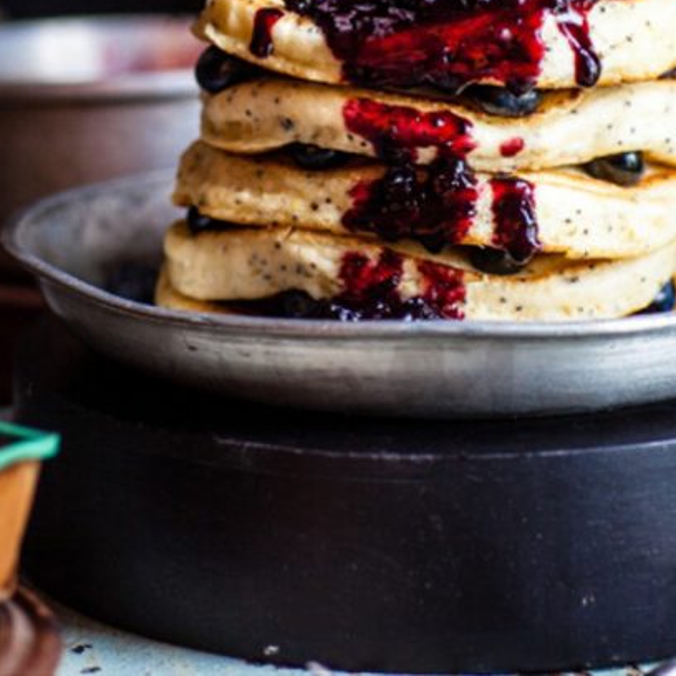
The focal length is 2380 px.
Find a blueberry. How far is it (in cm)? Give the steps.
Location: (504, 100)
Endpoints: (466, 96), (537, 105)
Size in pixels = sqrt((537 - 466)^2 + (105 - 96)^2) = 72 px
Actual size ≈ 1.5 cm
Distance = focal length * actual size / size in pixels = 2380 * 1.5 / 72 = 49.6 cm
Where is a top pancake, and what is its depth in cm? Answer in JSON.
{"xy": [612, 33], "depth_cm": 49.3}
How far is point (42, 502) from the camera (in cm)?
51.5
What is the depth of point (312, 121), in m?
0.496
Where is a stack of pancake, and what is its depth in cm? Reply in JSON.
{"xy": [446, 174], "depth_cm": 48.7}
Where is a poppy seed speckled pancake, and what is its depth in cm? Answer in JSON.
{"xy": [368, 191], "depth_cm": 49.4}
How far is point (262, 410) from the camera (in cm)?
49.2
